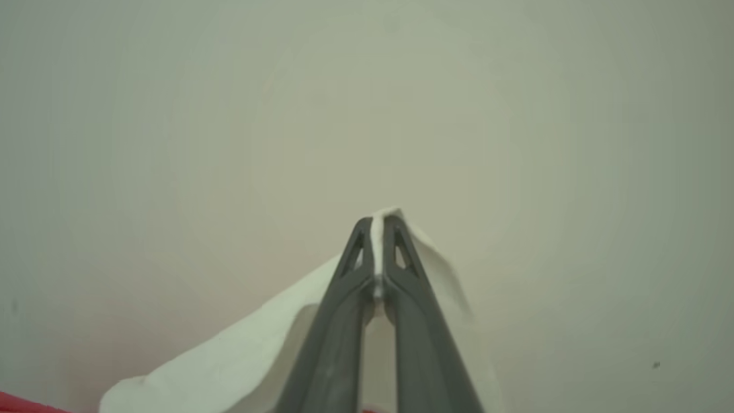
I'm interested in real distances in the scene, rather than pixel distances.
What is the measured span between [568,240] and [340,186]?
182 millimetres

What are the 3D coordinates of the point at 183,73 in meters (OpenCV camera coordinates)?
(-0.190, -0.137, 0.356)

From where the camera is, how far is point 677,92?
23.7 cm

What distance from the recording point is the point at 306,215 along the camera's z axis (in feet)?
0.90

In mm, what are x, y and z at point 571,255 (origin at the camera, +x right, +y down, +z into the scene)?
(154, 37, 238)

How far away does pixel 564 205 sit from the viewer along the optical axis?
23.8cm

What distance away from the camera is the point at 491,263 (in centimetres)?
24.9

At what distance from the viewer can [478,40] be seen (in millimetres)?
269

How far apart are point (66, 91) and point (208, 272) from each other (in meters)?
0.29

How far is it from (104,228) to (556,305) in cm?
39.5

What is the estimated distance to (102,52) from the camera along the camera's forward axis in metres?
0.38

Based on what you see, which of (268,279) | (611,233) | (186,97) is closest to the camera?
(611,233)

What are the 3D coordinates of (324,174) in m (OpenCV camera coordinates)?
(-0.036, -0.027, 0.284)

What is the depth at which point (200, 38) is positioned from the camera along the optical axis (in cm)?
34.9

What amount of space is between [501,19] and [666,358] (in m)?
0.30

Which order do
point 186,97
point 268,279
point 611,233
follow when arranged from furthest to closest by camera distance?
point 186,97
point 268,279
point 611,233

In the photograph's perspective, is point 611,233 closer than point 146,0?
Yes

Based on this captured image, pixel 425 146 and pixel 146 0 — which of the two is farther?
pixel 146 0

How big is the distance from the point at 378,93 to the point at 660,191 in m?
0.24

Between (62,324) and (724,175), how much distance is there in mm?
593

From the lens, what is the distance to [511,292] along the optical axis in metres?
0.25

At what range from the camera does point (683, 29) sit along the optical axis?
0.24 m
